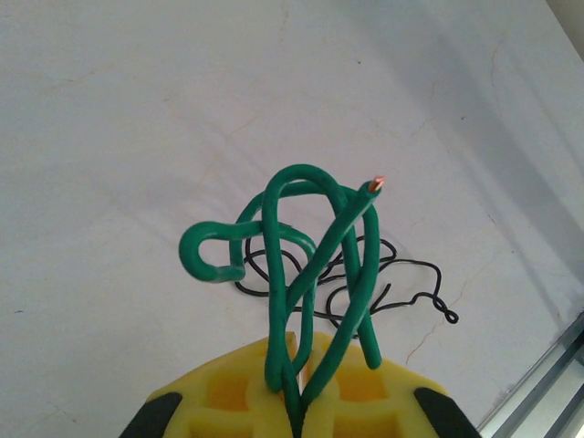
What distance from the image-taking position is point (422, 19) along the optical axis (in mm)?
396

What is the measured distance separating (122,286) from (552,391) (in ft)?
1.092

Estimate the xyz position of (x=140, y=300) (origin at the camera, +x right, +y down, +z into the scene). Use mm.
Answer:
(-77, 42, 181)

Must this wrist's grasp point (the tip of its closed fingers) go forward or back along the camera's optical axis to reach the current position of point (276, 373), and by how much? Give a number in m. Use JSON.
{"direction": "back", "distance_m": 0.025}

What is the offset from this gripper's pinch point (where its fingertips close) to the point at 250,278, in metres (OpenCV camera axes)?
(-0.026, 0.000, 0.116)

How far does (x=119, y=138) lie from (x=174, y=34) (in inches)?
3.61

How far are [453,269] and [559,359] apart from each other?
133mm

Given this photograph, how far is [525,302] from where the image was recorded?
0.312 meters

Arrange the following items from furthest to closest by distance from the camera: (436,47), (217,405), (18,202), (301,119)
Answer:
(436,47) > (301,119) > (18,202) > (217,405)

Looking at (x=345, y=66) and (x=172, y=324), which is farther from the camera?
(x=345, y=66)

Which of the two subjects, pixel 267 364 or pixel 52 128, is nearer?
pixel 267 364

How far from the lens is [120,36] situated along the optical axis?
225 millimetres

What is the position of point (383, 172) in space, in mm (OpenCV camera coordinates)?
(73, -37, 288)

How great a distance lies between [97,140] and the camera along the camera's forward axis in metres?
0.197

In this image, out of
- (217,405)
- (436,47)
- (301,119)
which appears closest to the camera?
(217,405)

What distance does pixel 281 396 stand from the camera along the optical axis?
63mm

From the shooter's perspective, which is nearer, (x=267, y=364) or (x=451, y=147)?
(x=267, y=364)

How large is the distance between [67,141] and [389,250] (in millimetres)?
215

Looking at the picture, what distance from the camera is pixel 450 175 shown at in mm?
325

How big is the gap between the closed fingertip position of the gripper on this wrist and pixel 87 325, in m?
0.124

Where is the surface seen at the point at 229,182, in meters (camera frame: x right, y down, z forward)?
(-0.039, -0.023, 0.225)

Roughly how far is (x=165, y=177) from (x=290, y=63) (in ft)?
0.472

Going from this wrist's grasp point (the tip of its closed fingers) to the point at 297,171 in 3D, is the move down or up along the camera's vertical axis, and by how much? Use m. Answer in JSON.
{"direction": "up", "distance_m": 0.044}

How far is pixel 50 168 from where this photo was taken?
18.2 centimetres

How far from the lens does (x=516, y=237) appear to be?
33.8 centimetres

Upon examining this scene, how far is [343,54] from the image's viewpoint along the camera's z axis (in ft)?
1.035

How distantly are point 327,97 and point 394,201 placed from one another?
0.326 ft
